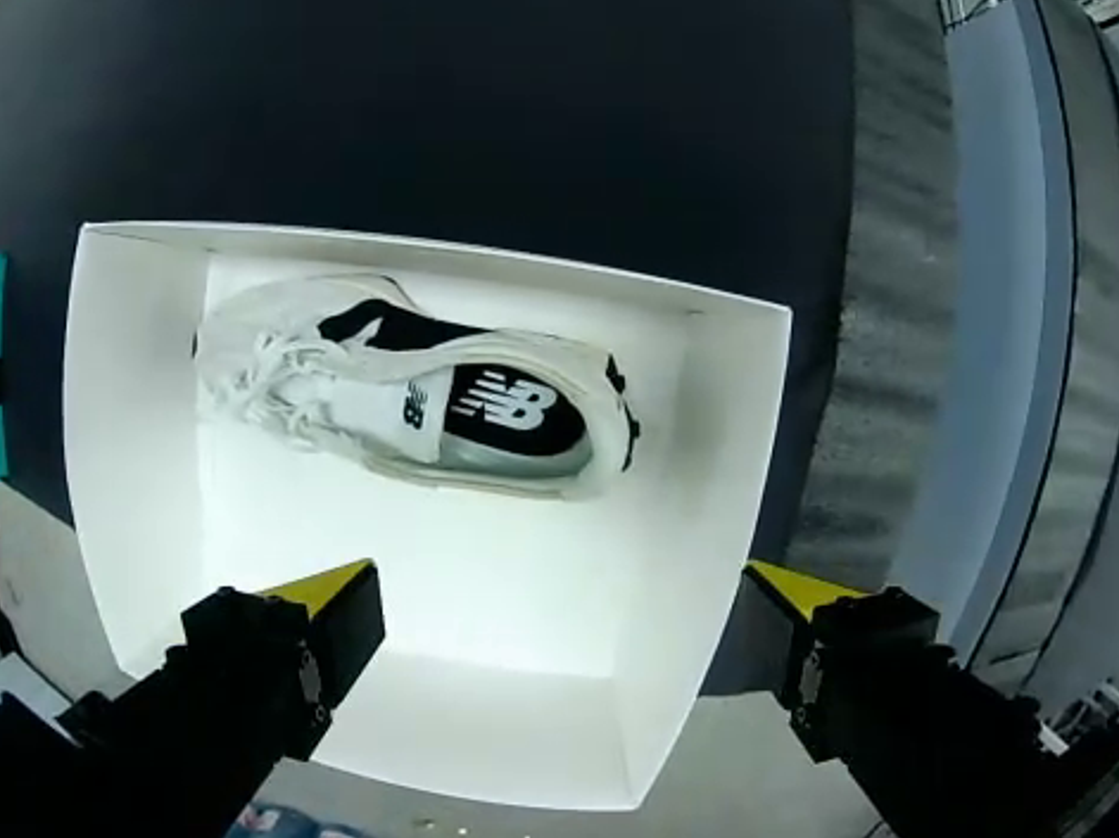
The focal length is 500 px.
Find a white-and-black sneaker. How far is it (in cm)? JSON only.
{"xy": [438, 395], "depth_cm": 24.7}
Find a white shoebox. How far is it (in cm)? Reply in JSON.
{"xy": [141, 440], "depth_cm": 25.9}
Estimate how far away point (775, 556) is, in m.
0.36
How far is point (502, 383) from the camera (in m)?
0.29
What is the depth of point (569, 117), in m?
0.31
